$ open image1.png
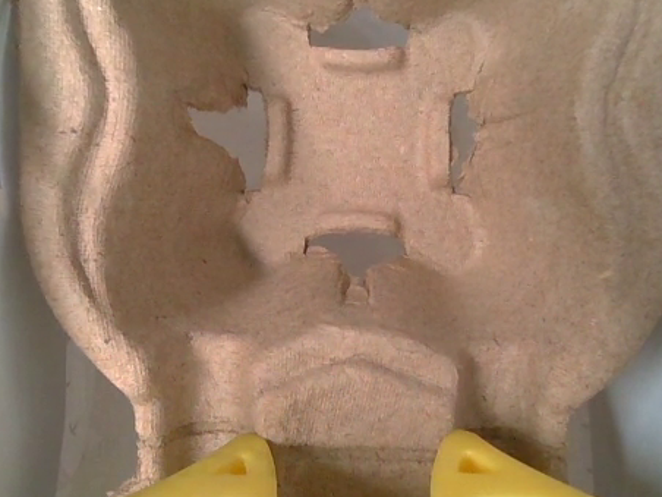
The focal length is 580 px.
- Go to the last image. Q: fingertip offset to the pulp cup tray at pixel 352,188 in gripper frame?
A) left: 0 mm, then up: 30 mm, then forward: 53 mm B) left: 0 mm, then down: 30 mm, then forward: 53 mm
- A
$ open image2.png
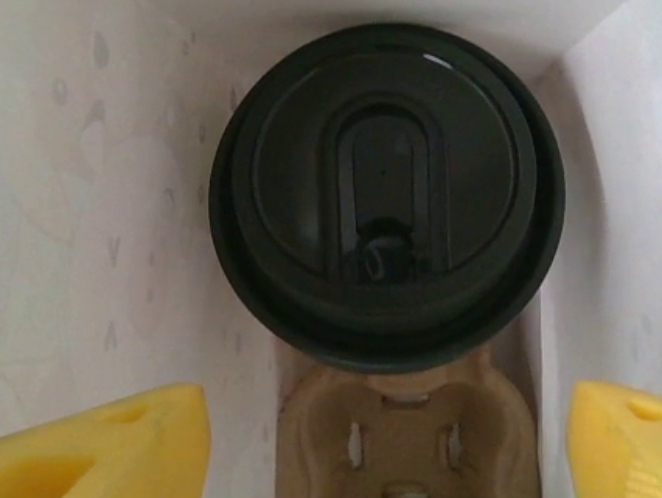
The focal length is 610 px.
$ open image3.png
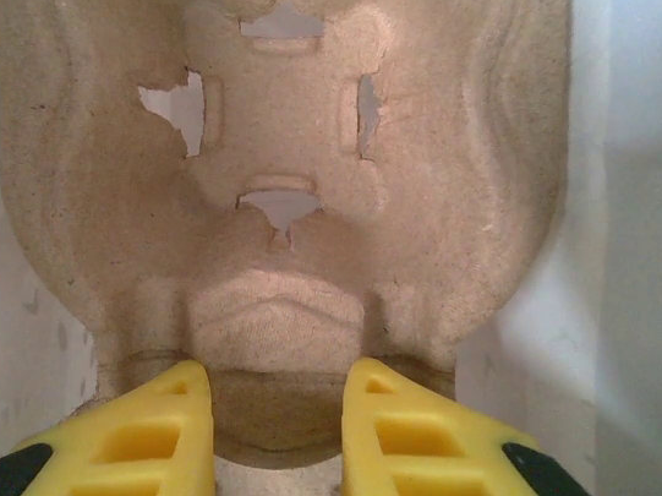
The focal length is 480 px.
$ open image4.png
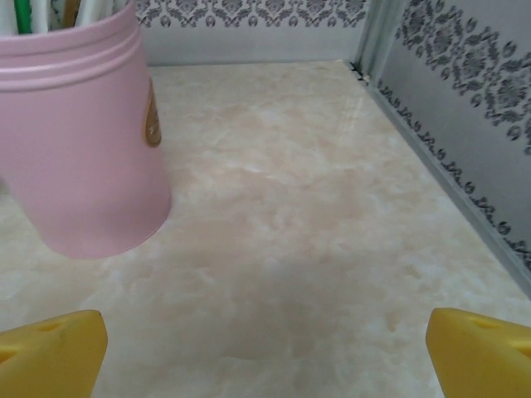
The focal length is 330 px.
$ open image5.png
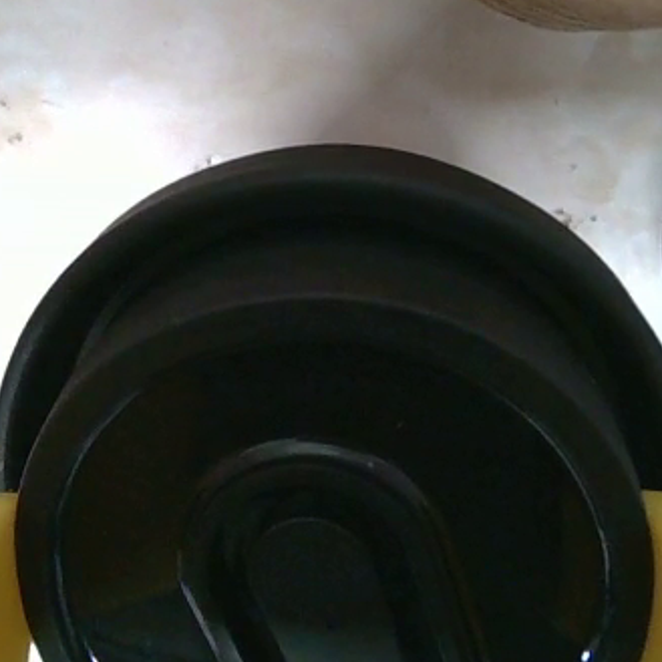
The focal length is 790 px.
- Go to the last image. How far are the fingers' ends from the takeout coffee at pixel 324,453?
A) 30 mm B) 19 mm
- B
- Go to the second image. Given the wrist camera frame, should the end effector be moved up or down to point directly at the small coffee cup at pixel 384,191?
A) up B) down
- A
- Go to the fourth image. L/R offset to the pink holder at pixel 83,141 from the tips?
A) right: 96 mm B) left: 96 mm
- B
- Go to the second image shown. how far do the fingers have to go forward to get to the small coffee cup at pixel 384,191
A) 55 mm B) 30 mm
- A
